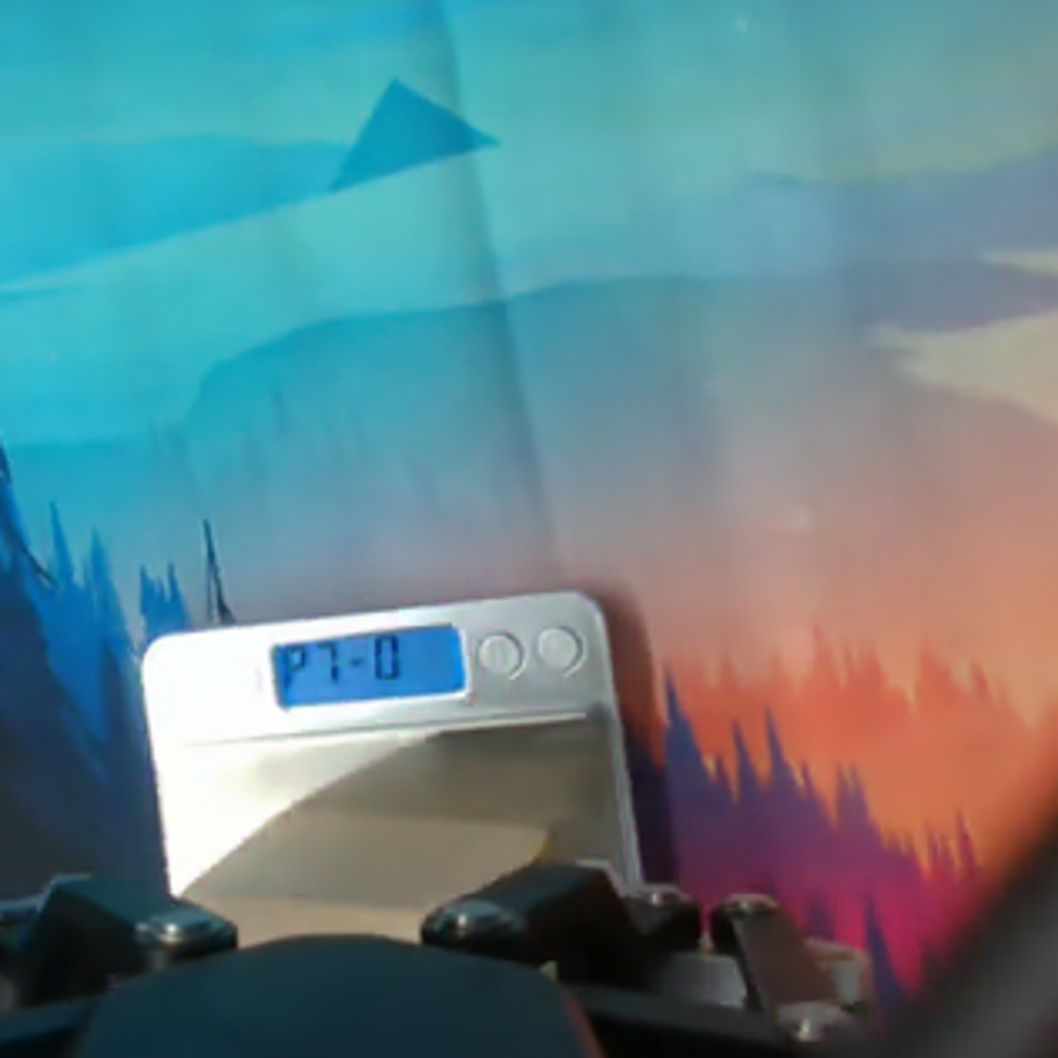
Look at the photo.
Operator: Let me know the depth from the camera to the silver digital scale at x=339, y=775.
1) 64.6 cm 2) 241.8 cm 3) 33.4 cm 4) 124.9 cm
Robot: 3)
